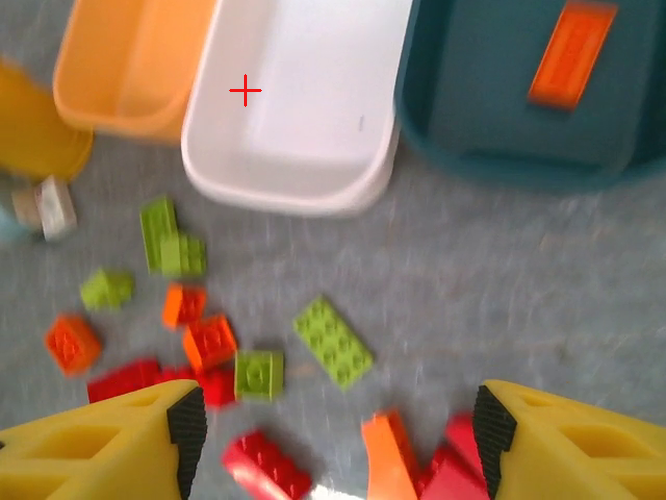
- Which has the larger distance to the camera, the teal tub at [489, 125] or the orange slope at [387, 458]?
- The teal tub.
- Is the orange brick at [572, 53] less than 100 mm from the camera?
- No.
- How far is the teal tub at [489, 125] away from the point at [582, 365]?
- 173 mm.
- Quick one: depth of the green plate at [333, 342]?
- 302 mm.
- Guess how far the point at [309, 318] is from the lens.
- 312 mm.
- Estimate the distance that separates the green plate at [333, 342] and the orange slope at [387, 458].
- 86 mm.
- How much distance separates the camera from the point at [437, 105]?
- 308 mm.
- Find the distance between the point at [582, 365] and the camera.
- 255 mm.
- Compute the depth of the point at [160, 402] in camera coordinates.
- 77 mm.
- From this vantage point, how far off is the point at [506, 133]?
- 290 mm.
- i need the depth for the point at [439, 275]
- 293 mm.
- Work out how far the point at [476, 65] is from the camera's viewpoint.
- 304 mm.
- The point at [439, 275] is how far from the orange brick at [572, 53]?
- 172 mm.
